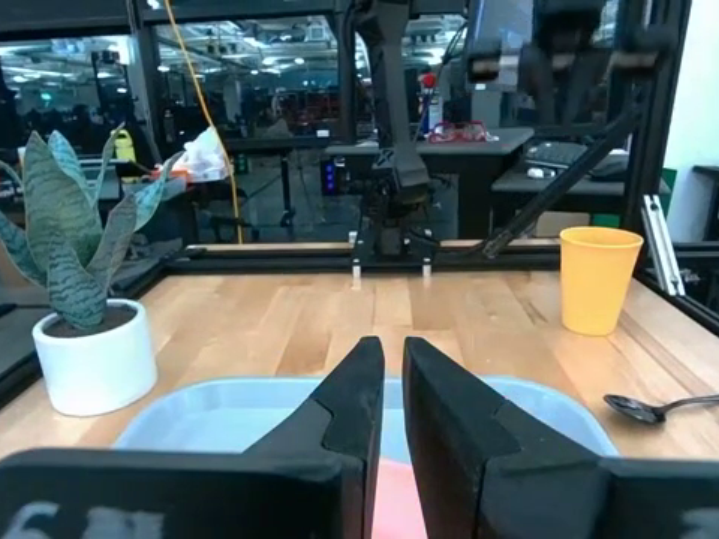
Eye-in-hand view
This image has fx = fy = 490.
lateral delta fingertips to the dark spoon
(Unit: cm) Estimate: 23.6 centimeters right.
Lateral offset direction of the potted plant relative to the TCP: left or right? Left, judging by the image.
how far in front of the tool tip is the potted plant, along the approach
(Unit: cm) The potted plant: 28.4 centimeters.
